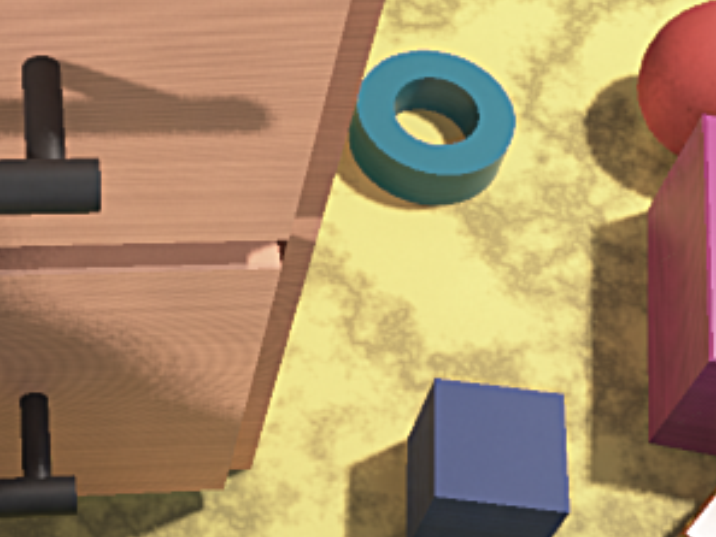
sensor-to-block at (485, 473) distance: 48 centimetres.
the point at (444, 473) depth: 48 centimetres.
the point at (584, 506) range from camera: 53 centimetres.
